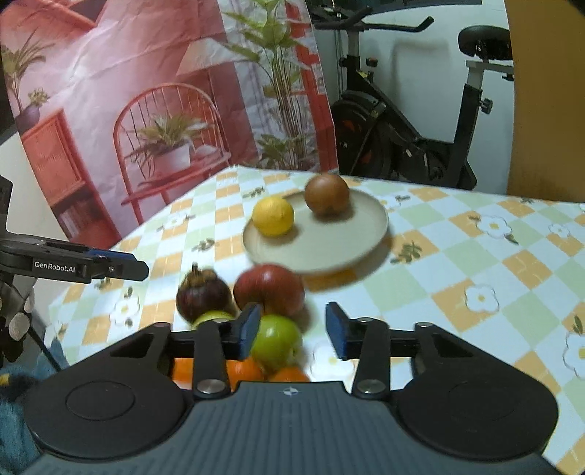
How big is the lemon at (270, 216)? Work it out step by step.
Real size ≈ 5.6 cm
Opposite edges: (252, 216), (294, 216)
Apparent size = 294 - 252 = 42 px
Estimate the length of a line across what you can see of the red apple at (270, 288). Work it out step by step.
Real size ≈ 6.5 cm
Opposite edges: (234, 285), (304, 292)
Apparent size = sqrt((304 - 234)^2 + (292 - 285)^2) = 70 px
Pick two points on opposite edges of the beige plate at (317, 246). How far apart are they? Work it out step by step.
Real size ≈ 18.9 cm
Opposite edges: (242, 234), (387, 229)
Apparent size = sqrt((387 - 242)^2 + (234 - 229)^2) = 145 px
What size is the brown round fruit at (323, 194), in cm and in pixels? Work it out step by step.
Real size ≈ 6.4 cm
Opposite edges: (304, 197), (349, 191)
Apparent size = sqrt((349 - 304)^2 + (197 - 191)^2) = 45 px
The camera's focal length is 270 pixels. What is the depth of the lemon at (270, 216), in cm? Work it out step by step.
Distance = focal length * real size / apparent size = 270 * 5.6 / 42 = 36.0 cm
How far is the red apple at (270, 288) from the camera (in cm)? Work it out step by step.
Distance = focal length * real size / apparent size = 270 * 6.5 / 70 = 25.1 cm
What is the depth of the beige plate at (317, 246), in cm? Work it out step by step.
Distance = focal length * real size / apparent size = 270 * 18.9 / 145 = 35.2 cm
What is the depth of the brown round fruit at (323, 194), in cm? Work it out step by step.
Distance = focal length * real size / apparent size = 270 * 6.4 / 45 = 38.4 cm
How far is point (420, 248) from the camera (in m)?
0.304
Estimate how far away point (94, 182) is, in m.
0.765
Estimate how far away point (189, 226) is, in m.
0.475
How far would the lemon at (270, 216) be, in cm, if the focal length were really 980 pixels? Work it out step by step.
Distance = focal length * real size / apparent size = 980 * 5.6 / 42 = 130.7 cm
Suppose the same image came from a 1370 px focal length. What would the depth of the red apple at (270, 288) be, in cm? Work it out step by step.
Distance = focal length * real size / apparent size = 1370 * 6.5 / 70 = 127.2 cm
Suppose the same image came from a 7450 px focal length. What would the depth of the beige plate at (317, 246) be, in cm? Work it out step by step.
Distance = focal length * real size / apparent size = 7450 * 18.9 / 145 = 971.1 cm
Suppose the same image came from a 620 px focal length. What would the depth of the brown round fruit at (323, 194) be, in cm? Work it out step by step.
Distance = focal length * real size / apparent size = 620 * 6.4 / 45 = 88.2 cm
